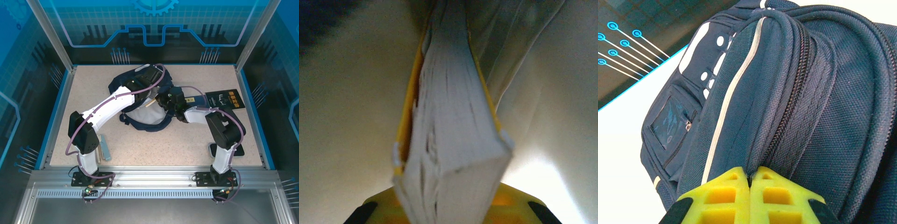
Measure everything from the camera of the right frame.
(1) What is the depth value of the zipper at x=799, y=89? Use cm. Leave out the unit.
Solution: 9
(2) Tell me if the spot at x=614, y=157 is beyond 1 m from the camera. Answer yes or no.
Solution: no
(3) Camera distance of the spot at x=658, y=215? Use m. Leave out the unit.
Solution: 0.36
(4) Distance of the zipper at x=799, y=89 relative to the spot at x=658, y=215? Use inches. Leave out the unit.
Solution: 16
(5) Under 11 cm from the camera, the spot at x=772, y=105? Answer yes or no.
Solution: yes
